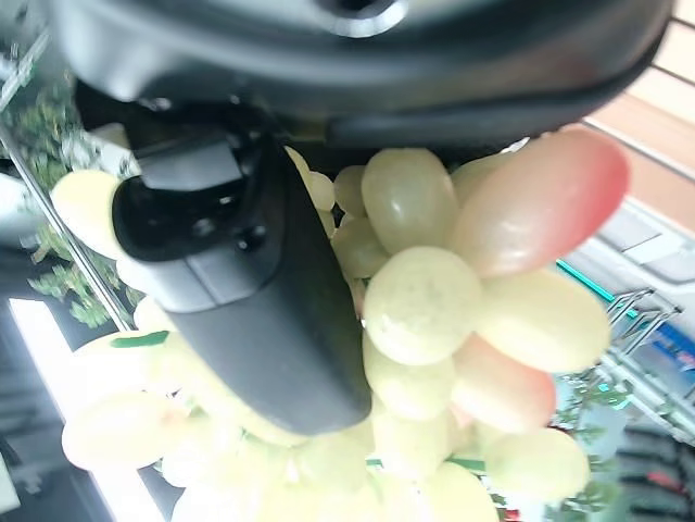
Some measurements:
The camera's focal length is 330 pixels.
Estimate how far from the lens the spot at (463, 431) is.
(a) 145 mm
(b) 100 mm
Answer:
(b)
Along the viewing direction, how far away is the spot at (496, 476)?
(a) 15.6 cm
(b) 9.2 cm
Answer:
(b)
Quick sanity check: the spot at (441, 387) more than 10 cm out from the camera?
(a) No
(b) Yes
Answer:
(a)
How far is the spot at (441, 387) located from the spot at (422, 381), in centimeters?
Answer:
0.6 cm
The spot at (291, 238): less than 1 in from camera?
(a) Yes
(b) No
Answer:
(b)
